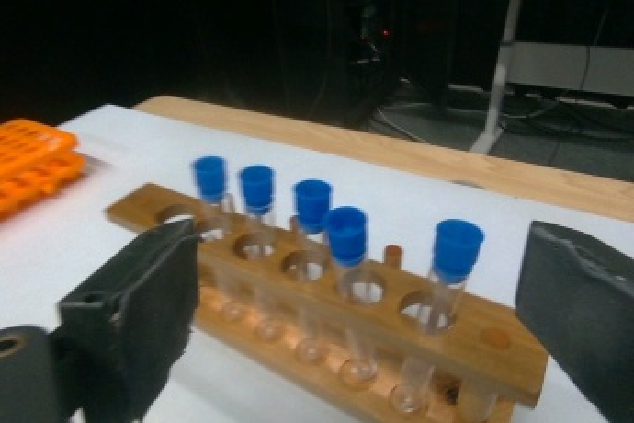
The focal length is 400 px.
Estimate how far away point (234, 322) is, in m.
0.253
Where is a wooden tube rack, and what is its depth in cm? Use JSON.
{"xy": [487, 354], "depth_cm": 14.5}
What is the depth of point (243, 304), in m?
0.260
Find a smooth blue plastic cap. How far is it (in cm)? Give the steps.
Location: (460, 234)
Endpoints: (443, 280), (464, 221)
Span in pixels = sqrt((464 - 443)^2 + (280 - 221)^2) = 63 px
Real span ≈ 2.2 cm
Distance = focal length * real span / span in pixels = 400 * 2.2 / 63 = 14.0 cm
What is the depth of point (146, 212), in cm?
23.4
